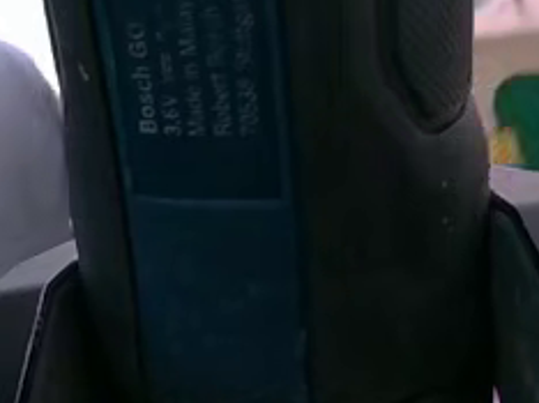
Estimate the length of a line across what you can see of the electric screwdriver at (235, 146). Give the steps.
True size ≈ 3.3 cm
Edges: (69, 153), (481, 136)
Size in pixels = √((481 - 69)² + (153 - 136)²) = 412 px
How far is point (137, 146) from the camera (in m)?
0.07
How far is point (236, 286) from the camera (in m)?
0.07
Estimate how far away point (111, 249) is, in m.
0.07
